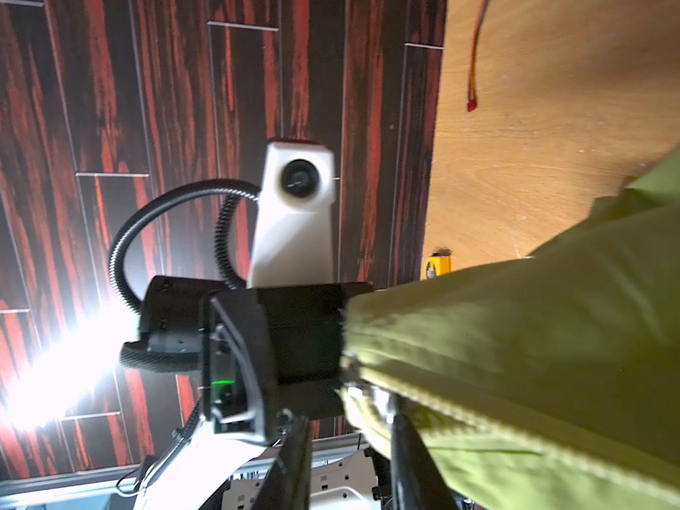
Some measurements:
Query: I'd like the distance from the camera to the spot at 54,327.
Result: The camera is 624 millimetres from the spot at 54,327.
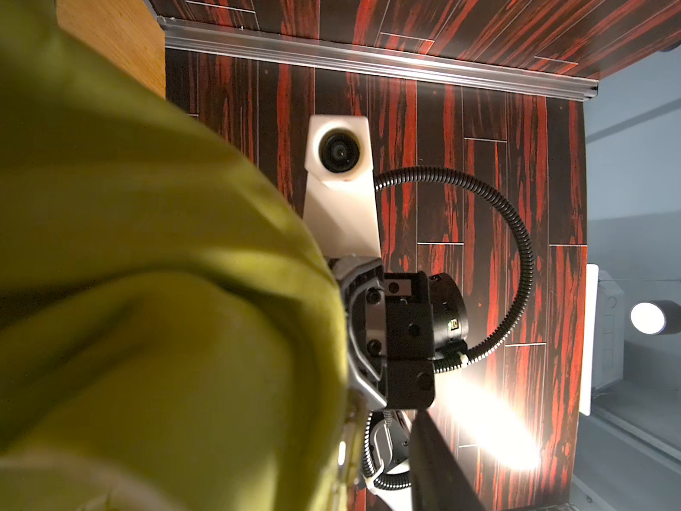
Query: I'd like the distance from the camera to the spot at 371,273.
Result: The camera is 134 millimetres from the spot at 371,273.
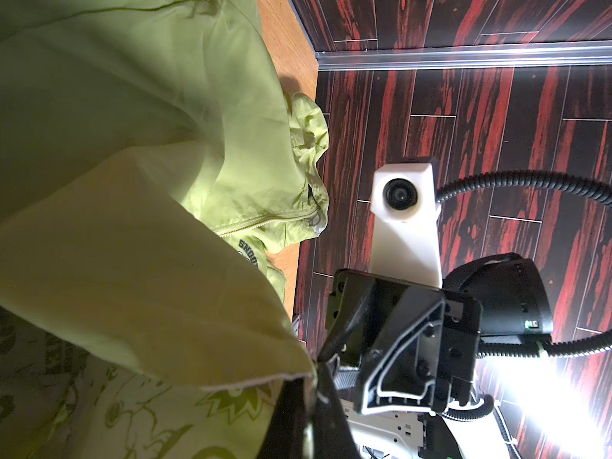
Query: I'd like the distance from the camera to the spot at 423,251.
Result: The camera is 171 millimetres from the spot at 423,251.
